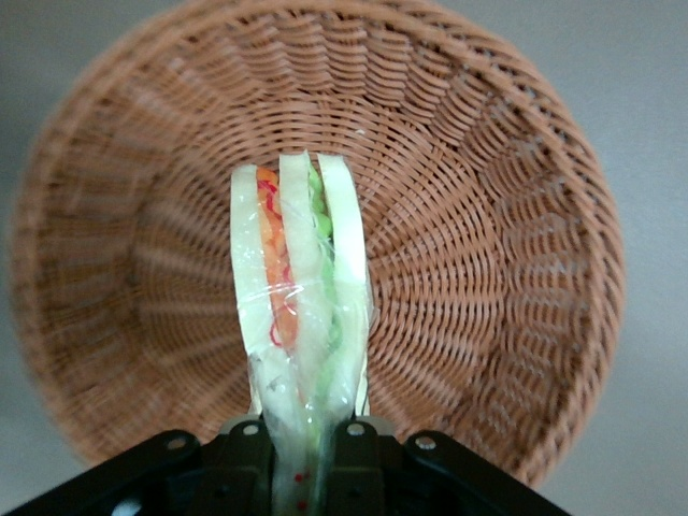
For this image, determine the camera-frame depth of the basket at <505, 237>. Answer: Somewhere near 226 millimetres.
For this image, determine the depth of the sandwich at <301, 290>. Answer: Somewhere near 141 millimetres.
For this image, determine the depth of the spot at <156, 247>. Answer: Somewhere near 240 millimetres.
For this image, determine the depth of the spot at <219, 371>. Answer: Somewhere near 252 millimetres.
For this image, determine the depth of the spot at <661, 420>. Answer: Somewhere near 264 millimetres.
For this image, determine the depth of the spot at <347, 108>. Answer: Somewhere near 218 millimetres.
